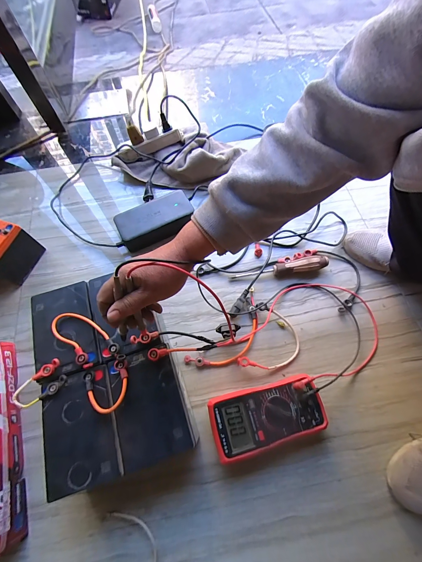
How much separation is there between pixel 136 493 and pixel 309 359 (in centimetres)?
36.0

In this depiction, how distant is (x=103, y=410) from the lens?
34.5 centimetres

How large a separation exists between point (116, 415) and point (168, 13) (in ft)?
6.948

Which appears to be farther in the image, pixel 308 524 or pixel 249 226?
pixel 308 524

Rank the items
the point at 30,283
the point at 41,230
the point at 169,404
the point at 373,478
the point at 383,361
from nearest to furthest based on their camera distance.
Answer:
the point at 169,404
the point at 373,478
the point at 383,361
the point at 30,283
the point at 41,230

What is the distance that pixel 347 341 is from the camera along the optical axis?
1.577 ft

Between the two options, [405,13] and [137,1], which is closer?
[405,13]

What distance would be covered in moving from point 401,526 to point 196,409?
33.9cm

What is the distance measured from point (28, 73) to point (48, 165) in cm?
19.7

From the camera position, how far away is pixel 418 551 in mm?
353

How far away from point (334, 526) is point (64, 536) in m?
0.402

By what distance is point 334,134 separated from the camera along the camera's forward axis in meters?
0.246

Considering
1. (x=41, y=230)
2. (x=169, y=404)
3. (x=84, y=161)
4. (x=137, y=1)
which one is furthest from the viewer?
(x=137, y=1)

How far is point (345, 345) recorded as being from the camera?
47.7 centimetres

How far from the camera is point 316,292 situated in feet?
1.703

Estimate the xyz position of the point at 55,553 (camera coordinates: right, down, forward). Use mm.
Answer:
(-227, 399, 366)

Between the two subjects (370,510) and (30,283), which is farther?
(30,283)

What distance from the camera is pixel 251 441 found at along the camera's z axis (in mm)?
378

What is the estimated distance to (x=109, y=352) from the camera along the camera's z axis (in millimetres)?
383

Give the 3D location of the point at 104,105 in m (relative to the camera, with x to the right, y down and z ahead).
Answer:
(-0.342, -0.564, 0.805)

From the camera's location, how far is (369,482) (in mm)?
387

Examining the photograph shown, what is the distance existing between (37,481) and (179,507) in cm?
23.6

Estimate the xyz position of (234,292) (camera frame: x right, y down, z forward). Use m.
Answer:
(0.050, 0.023, 0.523)
